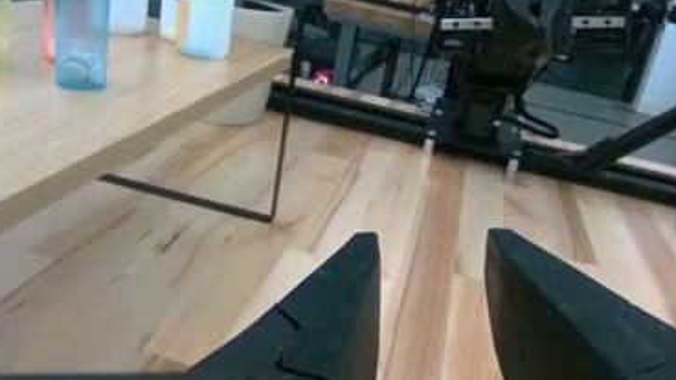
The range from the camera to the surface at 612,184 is 29 inches.
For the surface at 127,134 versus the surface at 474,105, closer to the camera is the surface at 127,134.
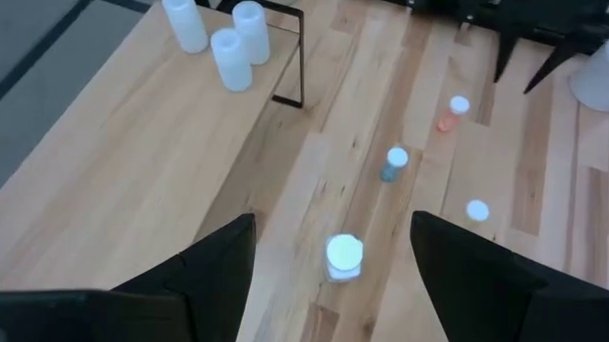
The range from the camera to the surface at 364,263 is 17 inches.
